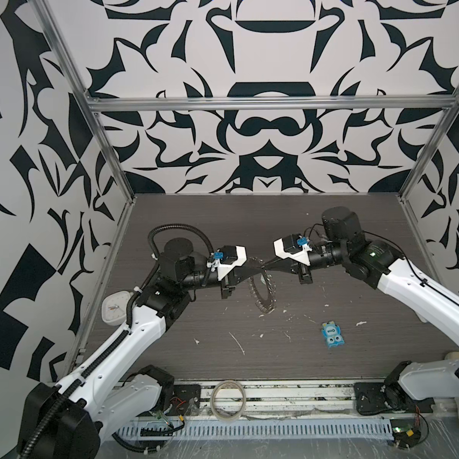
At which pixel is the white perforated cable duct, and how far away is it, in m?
(193, 428), 0.717 m
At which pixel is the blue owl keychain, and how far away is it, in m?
(332, 332), 0.850 m
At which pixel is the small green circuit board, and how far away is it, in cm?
(403, 431), 72.1 cm
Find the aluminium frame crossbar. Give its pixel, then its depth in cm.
(92, 103), 92.8 cm
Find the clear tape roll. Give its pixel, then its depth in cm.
(225, 419), 71.3 cm
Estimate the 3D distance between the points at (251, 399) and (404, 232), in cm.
82.8
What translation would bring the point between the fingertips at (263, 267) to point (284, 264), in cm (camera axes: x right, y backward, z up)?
4.5, 4.1, 1.2
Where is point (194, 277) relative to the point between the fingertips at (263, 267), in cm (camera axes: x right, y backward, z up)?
-14.8, 4.4, -1.5
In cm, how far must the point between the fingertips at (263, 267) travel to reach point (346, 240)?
19.6
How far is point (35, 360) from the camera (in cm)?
73.6
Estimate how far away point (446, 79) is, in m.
0.912
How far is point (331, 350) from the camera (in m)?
0.836
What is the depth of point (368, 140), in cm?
107.9
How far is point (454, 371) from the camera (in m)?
0.506
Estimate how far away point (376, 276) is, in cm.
52.7
